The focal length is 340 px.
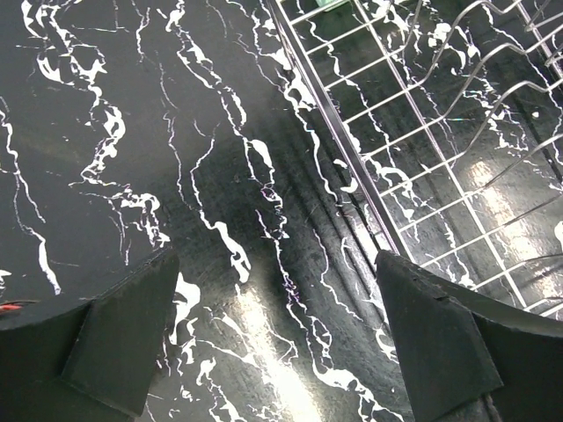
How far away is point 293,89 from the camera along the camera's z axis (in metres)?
0.284

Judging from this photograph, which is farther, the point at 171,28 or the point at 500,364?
the point at 171,28

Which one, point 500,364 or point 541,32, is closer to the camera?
point 500,364

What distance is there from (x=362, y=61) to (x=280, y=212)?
0.143 metres

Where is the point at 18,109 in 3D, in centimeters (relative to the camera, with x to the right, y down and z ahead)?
(-22.3, -8.9, 28.6)

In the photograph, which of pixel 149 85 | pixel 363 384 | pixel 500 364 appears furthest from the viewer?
pixel 149 85

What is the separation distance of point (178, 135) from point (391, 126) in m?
0.176

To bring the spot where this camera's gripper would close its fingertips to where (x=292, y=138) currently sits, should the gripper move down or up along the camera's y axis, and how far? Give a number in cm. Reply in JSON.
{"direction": "up", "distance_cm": 8.1}

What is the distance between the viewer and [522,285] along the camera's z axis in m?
0.269

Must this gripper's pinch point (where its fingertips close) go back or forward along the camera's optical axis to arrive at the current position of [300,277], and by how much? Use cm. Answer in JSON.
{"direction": "forward", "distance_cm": 12.3}

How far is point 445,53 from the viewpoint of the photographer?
0.932 feet

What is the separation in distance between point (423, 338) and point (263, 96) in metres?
0.232

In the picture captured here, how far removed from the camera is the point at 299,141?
280 millimetres

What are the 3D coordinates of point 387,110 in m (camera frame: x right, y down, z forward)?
(0.086, -0.086, 0.281)

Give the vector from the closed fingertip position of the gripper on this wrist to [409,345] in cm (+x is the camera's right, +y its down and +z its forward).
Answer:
(4.5, 2.5, -3.4)

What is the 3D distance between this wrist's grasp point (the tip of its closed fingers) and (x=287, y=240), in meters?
0.126

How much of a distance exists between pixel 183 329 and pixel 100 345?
19.9cm

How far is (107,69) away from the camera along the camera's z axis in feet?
0.944

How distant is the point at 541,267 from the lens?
27.0 cm

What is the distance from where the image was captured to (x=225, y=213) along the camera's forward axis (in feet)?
0.909

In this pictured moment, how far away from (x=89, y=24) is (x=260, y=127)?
0.175 m

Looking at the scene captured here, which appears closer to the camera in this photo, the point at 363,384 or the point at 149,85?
the point at 363,384

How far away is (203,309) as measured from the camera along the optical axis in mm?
272

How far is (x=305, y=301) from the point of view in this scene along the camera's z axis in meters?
0.271

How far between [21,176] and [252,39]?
224 mm

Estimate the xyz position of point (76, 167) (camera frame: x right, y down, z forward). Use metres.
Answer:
(-0.171, -0.039, 0.282)

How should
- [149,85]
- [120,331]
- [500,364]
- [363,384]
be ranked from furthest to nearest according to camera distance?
[149,85] → [363,384] → [120,331] → [500,364]
